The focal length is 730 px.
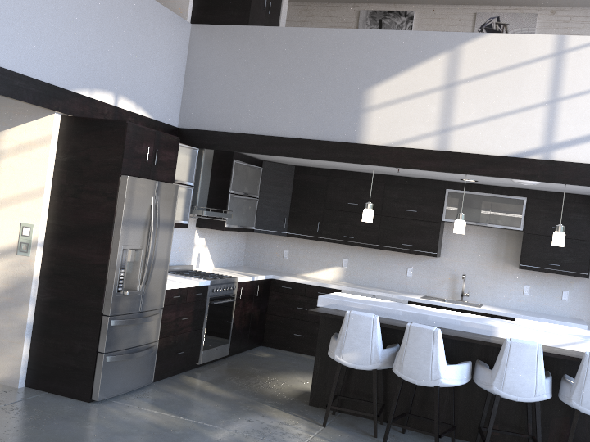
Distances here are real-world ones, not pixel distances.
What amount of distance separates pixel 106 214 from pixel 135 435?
1.68m

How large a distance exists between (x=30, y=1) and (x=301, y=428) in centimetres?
380

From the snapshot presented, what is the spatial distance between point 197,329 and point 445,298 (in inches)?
129

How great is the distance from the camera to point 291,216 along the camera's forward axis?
9227 mm

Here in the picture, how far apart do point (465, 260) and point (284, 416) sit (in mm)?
3777

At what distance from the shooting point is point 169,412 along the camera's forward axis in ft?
18.3

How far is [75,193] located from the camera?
18.6 ft

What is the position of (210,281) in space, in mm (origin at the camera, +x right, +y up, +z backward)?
(-845, -607, -7210)

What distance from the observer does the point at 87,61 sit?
19.5ft

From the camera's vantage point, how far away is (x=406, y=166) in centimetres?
676

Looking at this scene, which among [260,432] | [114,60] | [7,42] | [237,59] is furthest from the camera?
[237,59]

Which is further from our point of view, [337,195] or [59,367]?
[337,195]

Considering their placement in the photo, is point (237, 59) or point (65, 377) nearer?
point (65, 377)

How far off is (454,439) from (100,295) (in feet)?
9.69

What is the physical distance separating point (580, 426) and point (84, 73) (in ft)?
15.9

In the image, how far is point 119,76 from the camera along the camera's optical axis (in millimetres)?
6412

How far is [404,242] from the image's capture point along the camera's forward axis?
8.76m

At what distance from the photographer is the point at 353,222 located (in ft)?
29.4

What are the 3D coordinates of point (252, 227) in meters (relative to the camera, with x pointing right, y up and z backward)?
(-0.52, -0.09, -8.96)

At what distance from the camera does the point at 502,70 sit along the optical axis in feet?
21.5

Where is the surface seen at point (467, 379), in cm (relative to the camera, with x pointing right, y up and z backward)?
(131, -121, -561)

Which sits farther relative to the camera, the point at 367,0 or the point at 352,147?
the point at 367,0

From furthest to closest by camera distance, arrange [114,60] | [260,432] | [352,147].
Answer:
[352,147], [114,60], [260,432]
